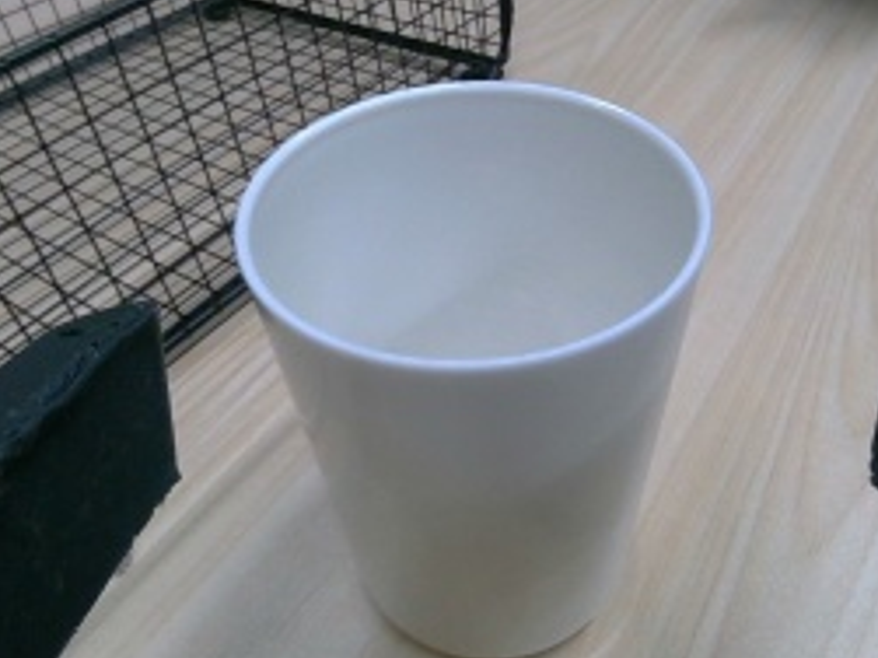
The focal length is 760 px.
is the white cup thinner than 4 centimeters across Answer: No
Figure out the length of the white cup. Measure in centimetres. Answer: around 10.9 centimeters
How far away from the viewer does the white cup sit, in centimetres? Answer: 16.2 centimeters from the camera.
